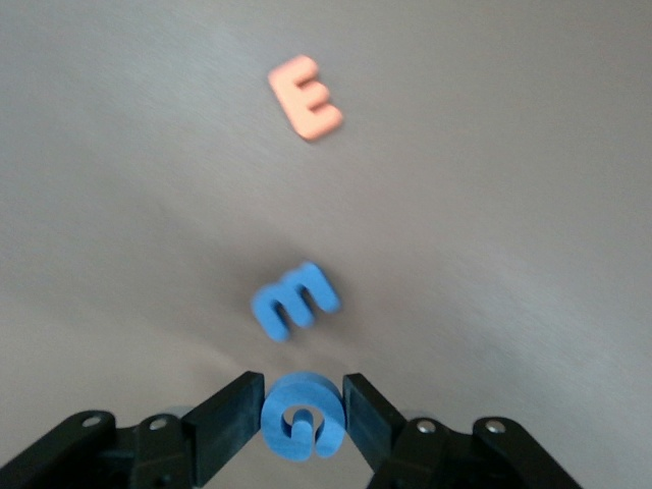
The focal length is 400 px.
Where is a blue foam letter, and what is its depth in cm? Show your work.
Location: (311, 389)
Opposite edges: (303, 372), (303, 460)
Span in the image = 460 - 372 = 88 px
True span: about 3.3 cm
Distance = focal length * true span / span in the image = 400 * 3.3 / 88 = 15.0 cm
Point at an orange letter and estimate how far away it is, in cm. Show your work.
Location: (302, 96)
Opposite edges: (287, 62), (323, 133)
Span in the image = sqrt((323 - 287)^2 + (133 - 62)^2) = 80 px
True span: about 3.4 cm
Distance = focal length * true span / span in the image = 400 * 3.4 / 80 = 17.0 cm
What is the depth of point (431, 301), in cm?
19.3
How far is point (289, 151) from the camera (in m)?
0.18
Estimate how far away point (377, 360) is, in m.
0.20
